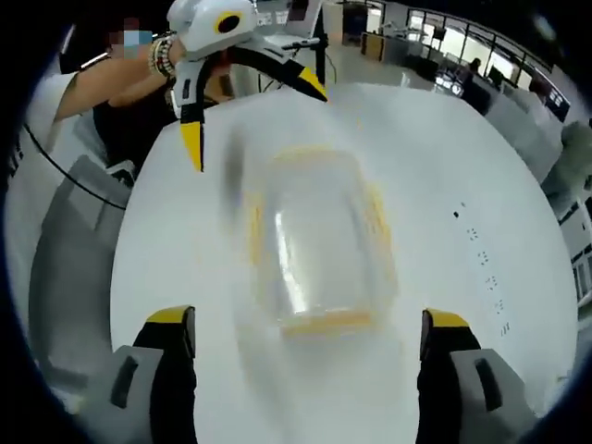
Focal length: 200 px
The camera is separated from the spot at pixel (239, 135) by 0.352 m.
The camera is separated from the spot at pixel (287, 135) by 0.339 m.
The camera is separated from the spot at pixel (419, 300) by 0.185 m.
